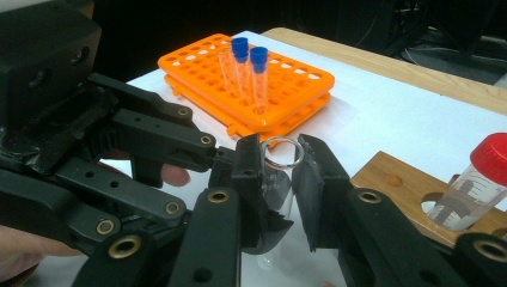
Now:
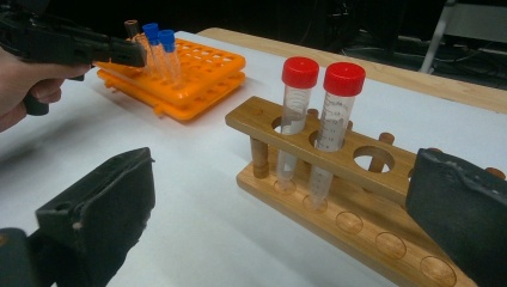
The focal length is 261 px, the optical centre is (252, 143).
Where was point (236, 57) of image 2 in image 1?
[324, 75]
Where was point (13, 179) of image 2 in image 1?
hidden
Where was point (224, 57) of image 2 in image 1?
[309, 74]
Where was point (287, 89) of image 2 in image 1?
[481, 179]
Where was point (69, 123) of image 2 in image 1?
hidden
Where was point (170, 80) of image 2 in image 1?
[251, 100]
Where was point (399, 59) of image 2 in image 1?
[476, 63]
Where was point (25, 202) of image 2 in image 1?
hidden
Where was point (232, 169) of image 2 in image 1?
hidden
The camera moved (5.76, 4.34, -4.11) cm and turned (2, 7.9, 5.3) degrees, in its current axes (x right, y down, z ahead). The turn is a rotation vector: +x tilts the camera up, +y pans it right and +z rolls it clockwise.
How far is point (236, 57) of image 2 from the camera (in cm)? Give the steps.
Same point in image 1: (324, 75)
Lens distortion: small
Without the rotation = (324, 75) rotated by (-2, -7.9, -5.3) degrees = (280, 82)
Parallax in x = 280 - 236 = 44 px
Pixels from centre = 280 - 252 = 28 px
Depth = (focal length * move right - pixels from centre * move ahead) / parallax = (261 * 5.76 - 28 * (-4.11)) / 44 = (1503.36 - (-115.08)) / 44 = 1618.44 / 44 = 36.8 cm
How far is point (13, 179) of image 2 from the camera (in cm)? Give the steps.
Same point in image 1: hidden, so can't triangulate
Depth ≈ 28.9 cm
